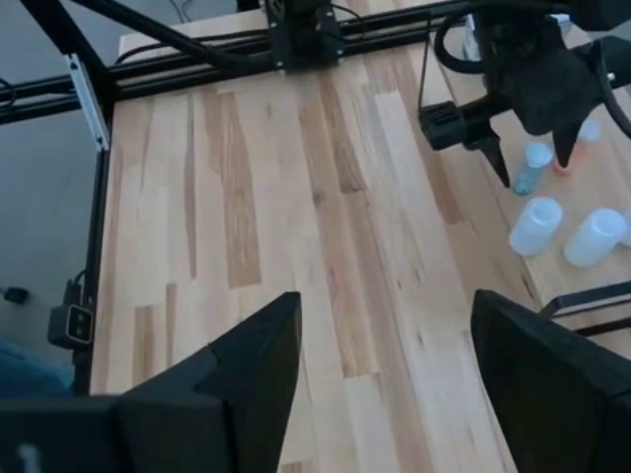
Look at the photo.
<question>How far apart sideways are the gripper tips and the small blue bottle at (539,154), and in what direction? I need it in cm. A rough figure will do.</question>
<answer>From here, 17 centimeters right.</answer>
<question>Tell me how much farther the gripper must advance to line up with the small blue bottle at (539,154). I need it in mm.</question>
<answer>316 millimeters in the pointing direction.</answer>
